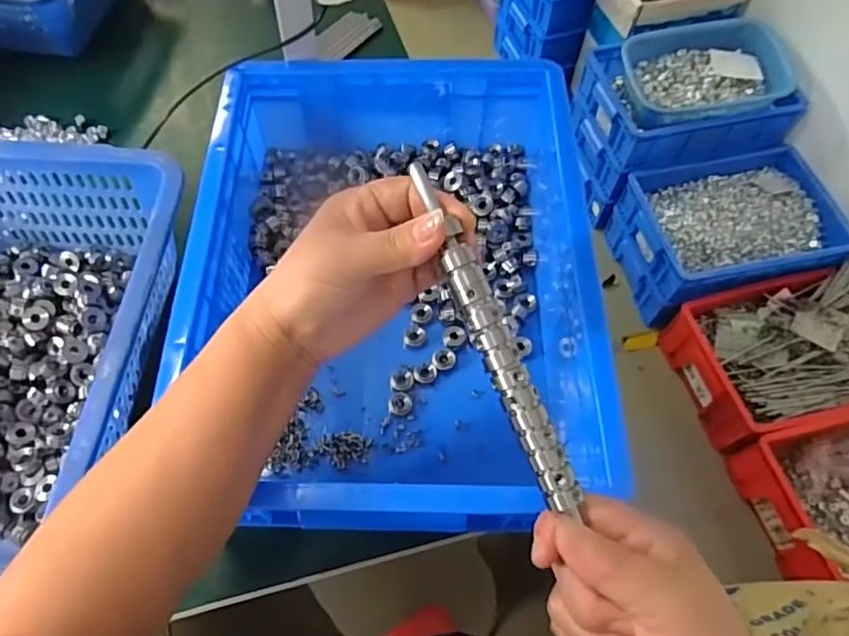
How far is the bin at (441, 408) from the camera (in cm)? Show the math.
Endpoints: (155, 381), (617, 378)
True span ≈ 38.9 cm
Span in pixels = √((617 - 155)² + (381 - 378)²) = 462 px
Focal length ≈ 570 px
Depth = focal length · true span / span in pixels = 570 · 38.9 / 462 = 48.0 cm
